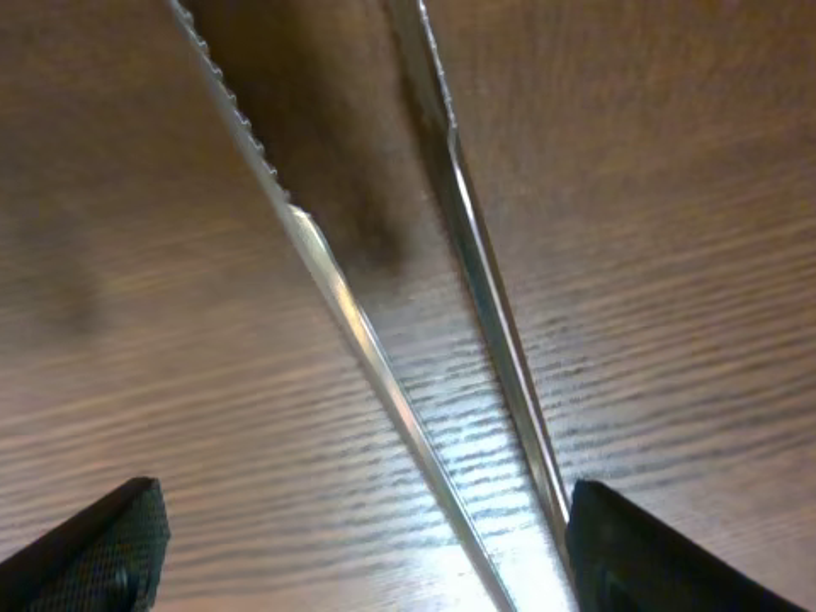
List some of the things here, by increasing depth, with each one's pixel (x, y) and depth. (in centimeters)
1. thin metal rod: [424, 70], 12.1 cm
2. thin metal rod: [308, 240], 12.7 cm

